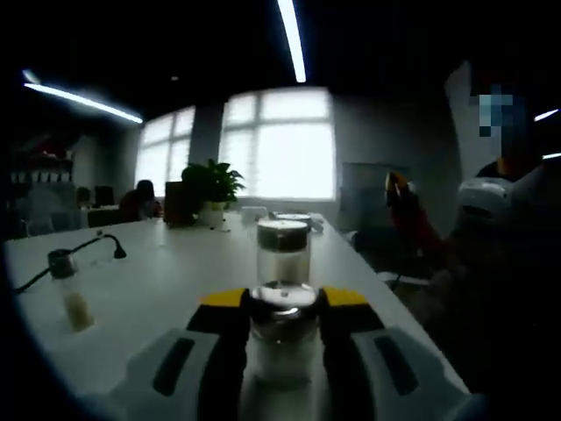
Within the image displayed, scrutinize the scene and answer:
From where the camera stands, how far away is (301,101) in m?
2.488

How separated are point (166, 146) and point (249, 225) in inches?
127.85

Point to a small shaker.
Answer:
(68, 288)

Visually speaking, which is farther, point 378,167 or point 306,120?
point 306,120

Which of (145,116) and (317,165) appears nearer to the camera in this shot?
(317,165)

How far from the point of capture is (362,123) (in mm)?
2345

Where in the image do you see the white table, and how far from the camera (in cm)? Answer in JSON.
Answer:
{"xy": [166, 289], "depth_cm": 23.1}

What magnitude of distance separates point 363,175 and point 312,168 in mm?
738

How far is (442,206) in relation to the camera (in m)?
2.064

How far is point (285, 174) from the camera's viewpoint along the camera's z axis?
257.8 cm

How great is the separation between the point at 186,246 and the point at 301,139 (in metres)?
2.370

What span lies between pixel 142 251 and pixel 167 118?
12.890 ft

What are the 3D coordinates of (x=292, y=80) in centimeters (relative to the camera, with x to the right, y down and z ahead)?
(11.1, -211.3, 248.4)

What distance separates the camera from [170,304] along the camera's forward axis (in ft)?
0.634

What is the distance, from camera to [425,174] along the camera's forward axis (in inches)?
84.90

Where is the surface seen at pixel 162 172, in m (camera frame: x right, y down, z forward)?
(-2.459, -0.731, 3.025)

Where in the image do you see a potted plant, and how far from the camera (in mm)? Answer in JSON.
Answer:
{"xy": [212, 186], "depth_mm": 943}

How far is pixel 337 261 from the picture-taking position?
424 millimetres

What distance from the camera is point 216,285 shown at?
0.919 ft

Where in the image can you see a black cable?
[120, 253]

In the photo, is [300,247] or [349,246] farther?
[349,246]
